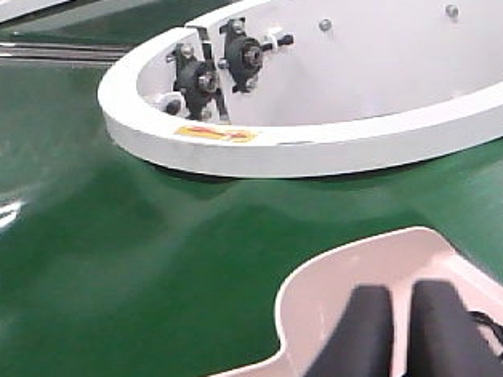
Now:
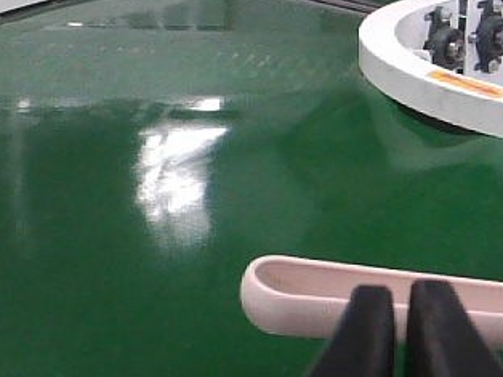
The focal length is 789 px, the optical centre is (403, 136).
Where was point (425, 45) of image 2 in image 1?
[175, 86]
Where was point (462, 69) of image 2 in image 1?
[220, 97]
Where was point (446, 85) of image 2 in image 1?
[195, 140]
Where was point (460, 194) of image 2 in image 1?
[229, 250]
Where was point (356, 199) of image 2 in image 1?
[127, 285]
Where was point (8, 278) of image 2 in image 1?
out of view
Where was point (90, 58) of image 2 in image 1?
out of view
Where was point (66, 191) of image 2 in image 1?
out of view
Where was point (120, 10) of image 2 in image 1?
out of view
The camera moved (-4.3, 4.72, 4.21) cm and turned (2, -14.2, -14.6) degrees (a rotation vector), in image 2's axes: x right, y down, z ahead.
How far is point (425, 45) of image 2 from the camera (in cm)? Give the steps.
Same point in image 1: (175, 86)
Lens distortion: small
With the camera's turn undone = (175, 86) rotated by (-2, 14.2, 14.6) degrees = (390, 85)
Shift in y = 85 - 45 = 40 px
Pixels from centre = 85 - 136 = -51 px
Depth = (focal length * move down - pixels from centre * move ahead) / shift = (789 * 4.72 - (-51) * 4.21) / 40 = (3724.08 - (-214.71)) / 40 = 3938.79 / 40 = 98.5 cm
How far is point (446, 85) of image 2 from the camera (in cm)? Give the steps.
Same point in image 1: (195, 140)
Lens distortion: small
With the camera's turn undone = (195, 140) rotated by (-2, 14.2, 14.6) degrees = (395, 140)
Shift in y = 140 - 85 = 55 px
Pixels from centre = 140 - 136 = 4 px
Depth = (focal length * move down - pixels from centre * move ahead) / shift = (789 * 4.72 - 4 * 4.21) / 55 = (3724.08 - 16.84) / 55 = 3707.24 / 55 = 67.4 cm
